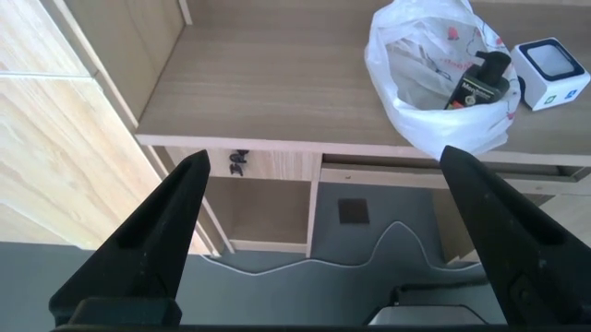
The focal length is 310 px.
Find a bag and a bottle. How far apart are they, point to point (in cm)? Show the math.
Bag: pixel (429, 33), depth ~ 61.2 cm
Bottle: pixel (483, 86), depth ~ 44.8 cm
Offset in the image plane ~ 15.2 cm
Depth offset = 61.2 - 44.8 = 16.4 cm
Total distance = sqrt(offset in the image plane**2 + depth offset**2) = sqrt(15.2**2 + 16.4**2) = 22.4 cm
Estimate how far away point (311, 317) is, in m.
1.022
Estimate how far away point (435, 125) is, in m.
0.415
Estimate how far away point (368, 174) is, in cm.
59.9
